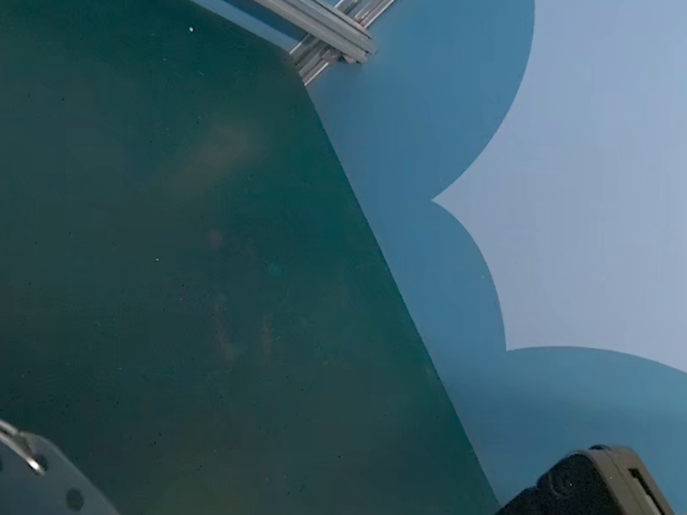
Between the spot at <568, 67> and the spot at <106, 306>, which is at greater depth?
The spot at <568, 67>
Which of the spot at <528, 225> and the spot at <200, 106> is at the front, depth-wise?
The spot at <200, 106>
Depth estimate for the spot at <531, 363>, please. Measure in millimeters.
About 717 mm
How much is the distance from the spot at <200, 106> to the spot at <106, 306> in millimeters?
About 261 mm
